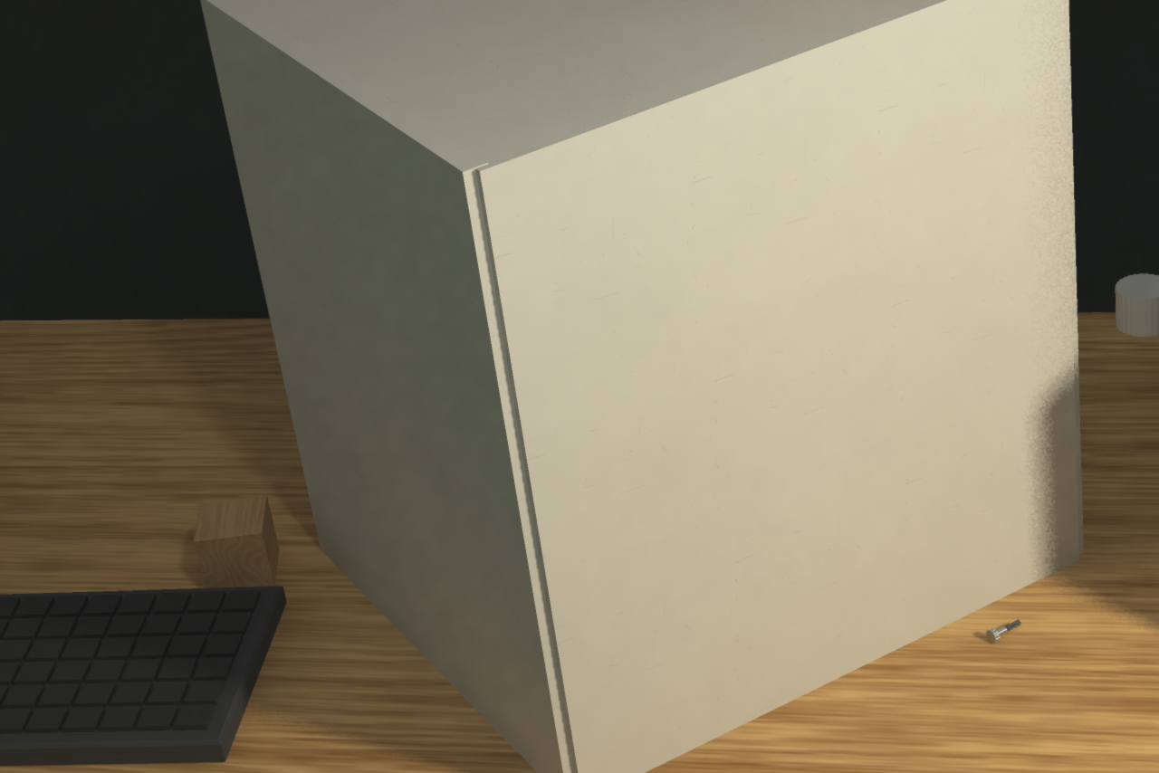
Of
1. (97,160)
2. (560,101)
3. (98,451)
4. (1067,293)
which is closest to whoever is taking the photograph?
(560,101)

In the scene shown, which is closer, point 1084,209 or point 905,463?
point 905,463

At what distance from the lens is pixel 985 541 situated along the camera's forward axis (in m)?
1.196

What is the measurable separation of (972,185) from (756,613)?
220mm

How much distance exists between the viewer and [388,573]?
1.239 m

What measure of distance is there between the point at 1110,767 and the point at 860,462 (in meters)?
0.177

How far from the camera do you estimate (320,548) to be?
133.4cm

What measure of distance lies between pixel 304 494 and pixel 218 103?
1.682ft

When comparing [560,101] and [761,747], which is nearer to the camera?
[560,101]

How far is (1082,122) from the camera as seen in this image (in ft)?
5.482

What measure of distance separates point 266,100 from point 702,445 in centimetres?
26.3

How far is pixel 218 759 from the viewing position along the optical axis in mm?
1181

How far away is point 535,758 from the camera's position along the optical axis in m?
1.142

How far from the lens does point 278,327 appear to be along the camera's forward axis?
1252 millimetres

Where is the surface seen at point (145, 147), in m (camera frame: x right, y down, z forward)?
(-0.327, -0.180, 1.839)

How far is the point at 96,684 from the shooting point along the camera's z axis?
1223mm

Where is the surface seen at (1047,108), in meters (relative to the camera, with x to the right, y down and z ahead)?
(0.211, -0.126, 1.104)

